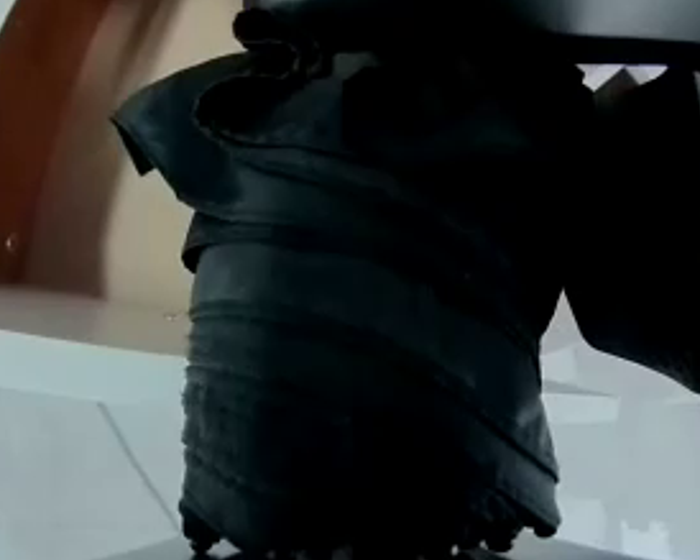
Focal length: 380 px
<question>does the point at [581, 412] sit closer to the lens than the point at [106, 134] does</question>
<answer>Yes.</answer>
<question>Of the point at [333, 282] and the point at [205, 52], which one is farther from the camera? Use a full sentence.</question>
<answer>Of the point at [205, 52] and the point at [333, 282], the camera is farther from the point at [205, 52].</answer>
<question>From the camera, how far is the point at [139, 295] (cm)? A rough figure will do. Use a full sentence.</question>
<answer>The distance from the camera to the point at [139, 295] comes out to 20 cm.</answer>
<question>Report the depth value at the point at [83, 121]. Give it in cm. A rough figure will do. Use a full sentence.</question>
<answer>The range from the camera to the point at [83, 121] is 19 cm.</answer>
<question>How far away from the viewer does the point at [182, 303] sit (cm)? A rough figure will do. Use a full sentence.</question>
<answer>From where the picture was taken, the point at [182, 303] is about 21 cm away.</answer>
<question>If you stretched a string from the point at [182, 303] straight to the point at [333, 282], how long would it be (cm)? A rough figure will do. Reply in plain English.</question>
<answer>Straight-line distance, the point at [182, 303] to the point at [333, 282]: 18 cm.</answer>
